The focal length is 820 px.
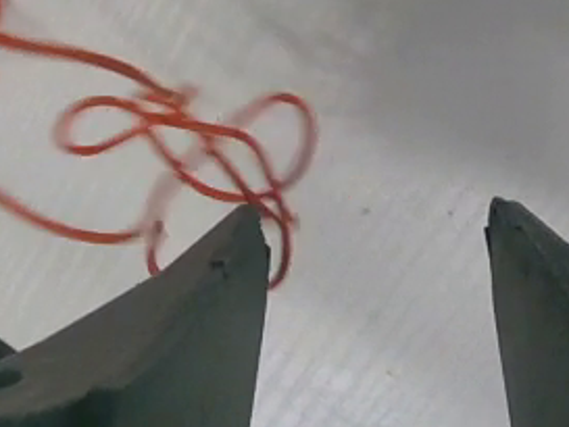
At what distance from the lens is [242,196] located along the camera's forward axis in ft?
0.672

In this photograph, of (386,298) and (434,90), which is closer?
(434,90)

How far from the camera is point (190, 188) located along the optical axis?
20.8cm

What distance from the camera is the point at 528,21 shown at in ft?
0.546

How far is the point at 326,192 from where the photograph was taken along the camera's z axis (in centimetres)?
19.7

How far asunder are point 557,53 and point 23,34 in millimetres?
129

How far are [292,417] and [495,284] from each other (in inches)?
3.89

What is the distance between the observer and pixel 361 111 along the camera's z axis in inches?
7.33

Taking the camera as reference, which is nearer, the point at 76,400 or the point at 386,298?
the point at 76,400

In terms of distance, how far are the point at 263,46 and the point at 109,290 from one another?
8.3 cm

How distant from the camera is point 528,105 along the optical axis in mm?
174

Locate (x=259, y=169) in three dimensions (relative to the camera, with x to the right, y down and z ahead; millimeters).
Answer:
(-6, -11, 200)

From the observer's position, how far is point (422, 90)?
0.180 meters

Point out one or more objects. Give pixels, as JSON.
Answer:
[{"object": "red cable", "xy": [161, 123]}]

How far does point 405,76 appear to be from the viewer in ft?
0.590

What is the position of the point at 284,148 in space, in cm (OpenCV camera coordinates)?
(0.0, -1.6, 19.6)

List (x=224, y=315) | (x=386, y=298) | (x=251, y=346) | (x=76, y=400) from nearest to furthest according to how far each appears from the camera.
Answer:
(x=76, y=400) → (x=224, y=315) → (x=251, y=346) → (x=386, y=298)

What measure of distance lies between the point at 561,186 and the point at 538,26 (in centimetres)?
3.7
